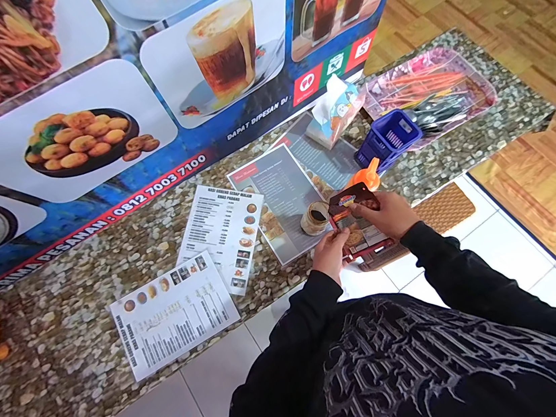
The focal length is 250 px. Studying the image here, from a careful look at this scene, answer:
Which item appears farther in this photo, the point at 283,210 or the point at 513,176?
the point at 513,176

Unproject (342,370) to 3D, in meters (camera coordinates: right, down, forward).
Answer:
(0.070, 0.175, 0.270)

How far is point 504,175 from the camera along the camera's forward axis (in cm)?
157.0

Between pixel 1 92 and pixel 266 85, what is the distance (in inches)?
36.38

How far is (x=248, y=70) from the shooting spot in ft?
3.459

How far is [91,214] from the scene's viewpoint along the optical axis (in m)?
1.167

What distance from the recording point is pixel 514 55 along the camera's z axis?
184.4cm

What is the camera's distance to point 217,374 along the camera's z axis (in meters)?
1.368

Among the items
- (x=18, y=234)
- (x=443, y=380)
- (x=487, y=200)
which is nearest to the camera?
(x=443, y=380)

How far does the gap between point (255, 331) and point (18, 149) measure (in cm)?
124.8

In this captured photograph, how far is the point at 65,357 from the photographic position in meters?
0.653

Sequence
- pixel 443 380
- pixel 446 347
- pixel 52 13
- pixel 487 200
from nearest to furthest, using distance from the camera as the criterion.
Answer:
pixel 443 380 → pixel 446 347 → pixel 52 13 → pixel 487 200

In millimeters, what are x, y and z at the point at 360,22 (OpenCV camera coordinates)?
(420, -945, 1271)

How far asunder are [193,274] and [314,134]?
55.3 centimetres

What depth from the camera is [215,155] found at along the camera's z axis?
138.6cm

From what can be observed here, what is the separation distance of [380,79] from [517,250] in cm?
147.3

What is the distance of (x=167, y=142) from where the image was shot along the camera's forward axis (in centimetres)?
108.8

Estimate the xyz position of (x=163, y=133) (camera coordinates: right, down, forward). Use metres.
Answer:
(-0.475, -0.312, 1.039)

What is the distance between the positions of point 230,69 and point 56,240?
113.5 centimetres

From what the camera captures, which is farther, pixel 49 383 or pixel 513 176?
pixel 513 176

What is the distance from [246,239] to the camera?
0.730 m

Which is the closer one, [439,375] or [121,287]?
[439,375]

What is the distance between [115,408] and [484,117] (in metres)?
1.356
